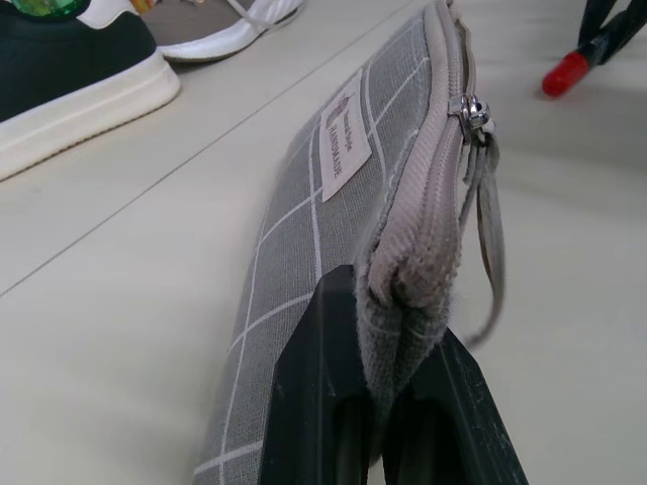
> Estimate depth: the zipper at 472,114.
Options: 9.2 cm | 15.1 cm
9.2 cm
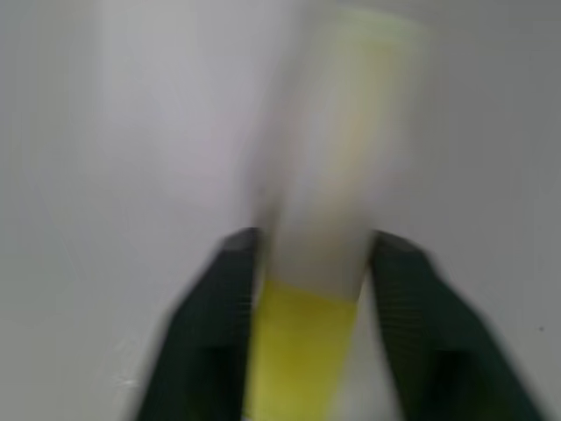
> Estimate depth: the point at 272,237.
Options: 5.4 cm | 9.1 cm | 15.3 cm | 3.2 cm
9.1 cm
